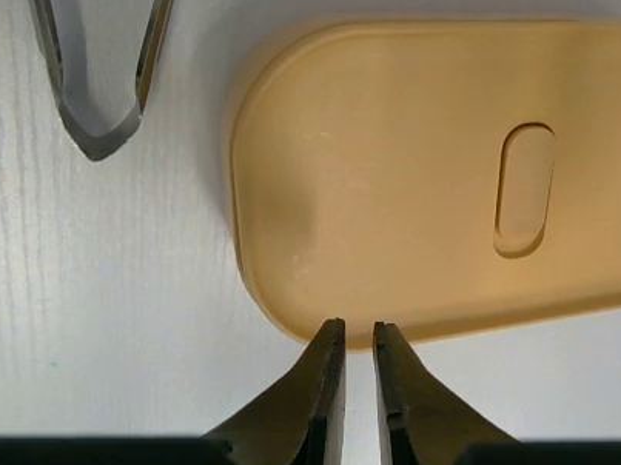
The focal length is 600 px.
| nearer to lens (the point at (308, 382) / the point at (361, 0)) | The point at (308, 382) |
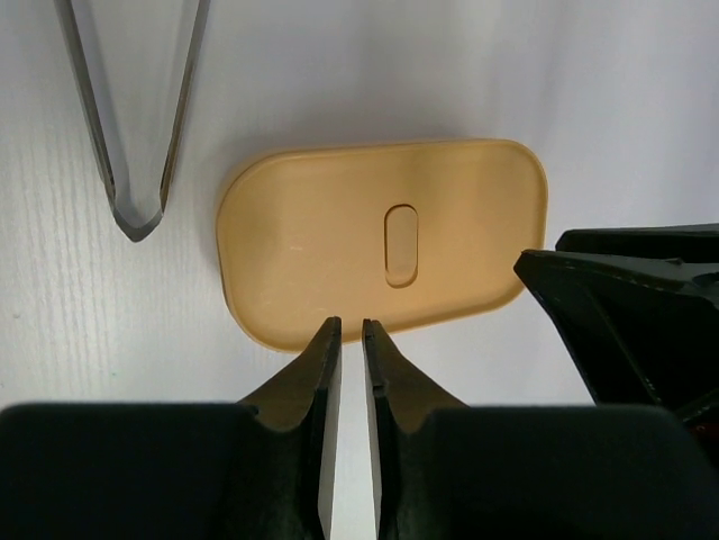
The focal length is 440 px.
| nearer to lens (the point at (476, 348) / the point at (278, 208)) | The point at (278, 208) |
